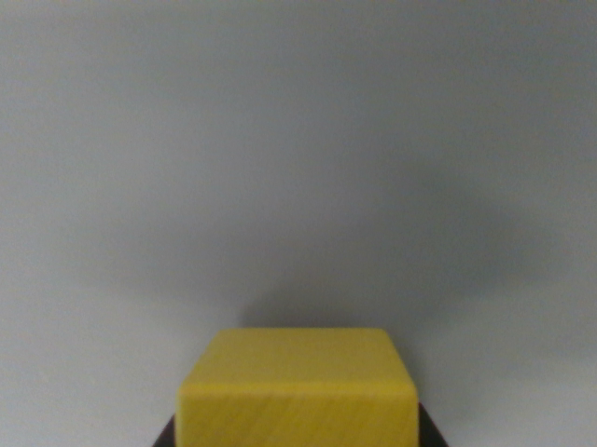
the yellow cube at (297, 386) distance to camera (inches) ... 3.8
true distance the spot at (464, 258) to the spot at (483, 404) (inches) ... 1.5
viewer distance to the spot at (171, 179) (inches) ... 5.6
